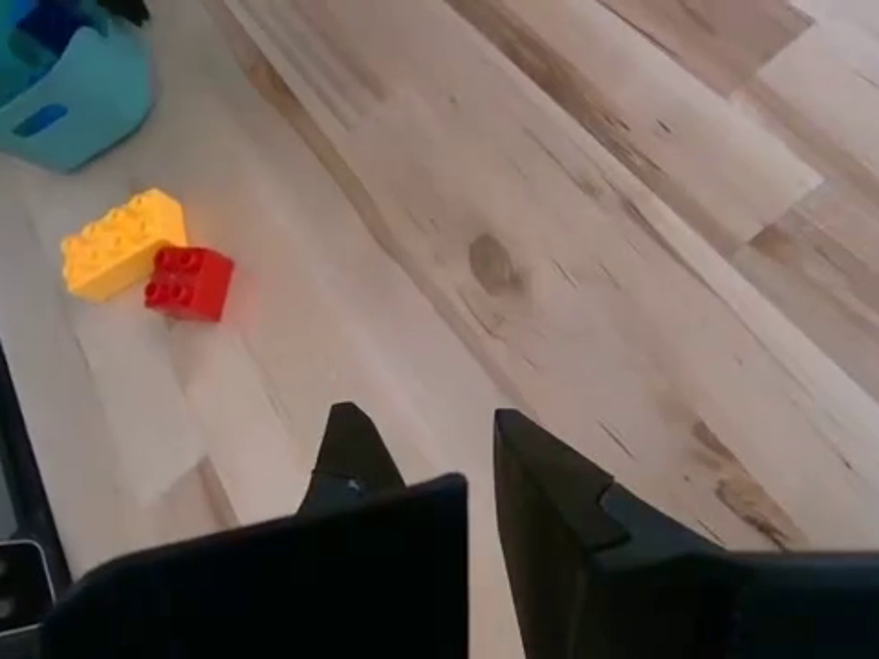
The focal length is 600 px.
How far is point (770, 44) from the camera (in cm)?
22.9
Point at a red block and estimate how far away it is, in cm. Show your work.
Pixel: (187, 286)
Endpoints: (155, 274), (226, 292)
Size in pixels = sqrt((226 - 155)^2 + (292 - 274)^2) = 73 px
Actual size ≈ 3.4 cm
Distance from the camera = focal length * actual size / size in pixels = 600 * 3.4 / 73 = 27.9 cm
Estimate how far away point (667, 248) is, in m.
0.223
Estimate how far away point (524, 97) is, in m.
0.262
